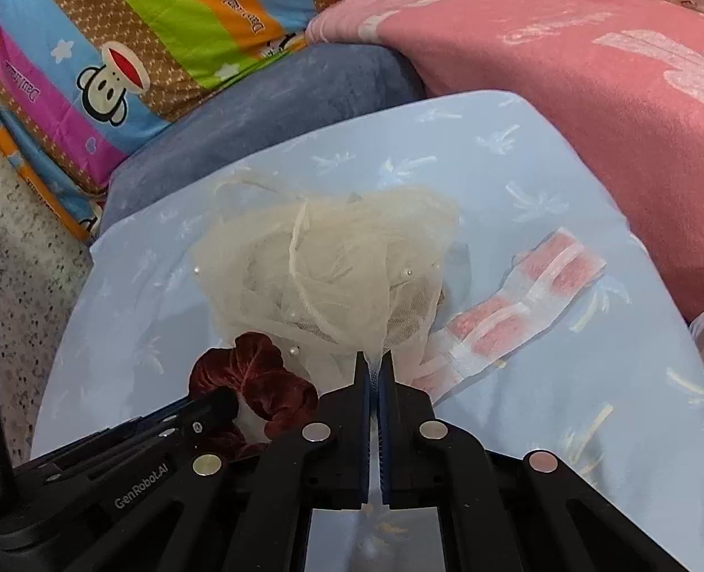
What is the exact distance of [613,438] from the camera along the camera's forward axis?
0.396ft

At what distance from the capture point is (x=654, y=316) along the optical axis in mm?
143

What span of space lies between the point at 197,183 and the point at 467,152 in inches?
14.43

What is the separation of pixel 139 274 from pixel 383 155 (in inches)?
12.34

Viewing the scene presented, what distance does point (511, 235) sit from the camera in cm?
21.2

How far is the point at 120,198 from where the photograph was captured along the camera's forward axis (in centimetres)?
57.9

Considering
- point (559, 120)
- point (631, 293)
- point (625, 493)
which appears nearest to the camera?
point (625, 493)

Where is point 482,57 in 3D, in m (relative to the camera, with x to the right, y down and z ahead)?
(0.170, -0.308, 0.371)

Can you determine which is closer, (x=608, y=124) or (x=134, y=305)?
(x=608, y=124)

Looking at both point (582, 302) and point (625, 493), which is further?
point (582, 302)

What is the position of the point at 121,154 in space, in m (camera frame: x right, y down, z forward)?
(-0.631, -0.348, 0.742)

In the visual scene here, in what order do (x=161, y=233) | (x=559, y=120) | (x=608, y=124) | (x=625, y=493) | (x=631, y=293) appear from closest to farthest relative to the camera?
(x=625, y=493) → (x=631, y=293) → (x=608, y=124) → (x=559, y=120) → (x=161, y=233)

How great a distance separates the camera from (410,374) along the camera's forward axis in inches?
6.74

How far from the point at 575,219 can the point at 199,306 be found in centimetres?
30.2

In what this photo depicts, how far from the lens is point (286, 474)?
0.215 feet

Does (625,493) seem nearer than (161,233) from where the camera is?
Yes

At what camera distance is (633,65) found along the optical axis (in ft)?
0.695

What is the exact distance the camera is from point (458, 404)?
0.539 ft

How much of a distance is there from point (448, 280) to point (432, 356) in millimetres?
54

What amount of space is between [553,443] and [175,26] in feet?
3.273

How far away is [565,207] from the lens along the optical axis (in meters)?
0.208

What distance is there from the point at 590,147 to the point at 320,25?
0.797 m

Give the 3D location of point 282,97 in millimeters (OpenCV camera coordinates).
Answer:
(-137, -357, 587)
